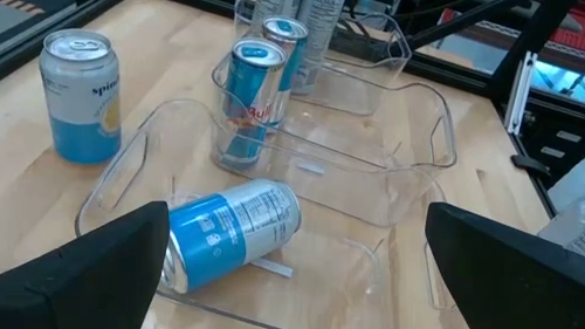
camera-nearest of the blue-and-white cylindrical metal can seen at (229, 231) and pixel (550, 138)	the blue-and-white cylindrical metal can seen at (229, 231)
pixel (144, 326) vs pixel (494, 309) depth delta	0.205 metres
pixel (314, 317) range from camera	0.332 metres
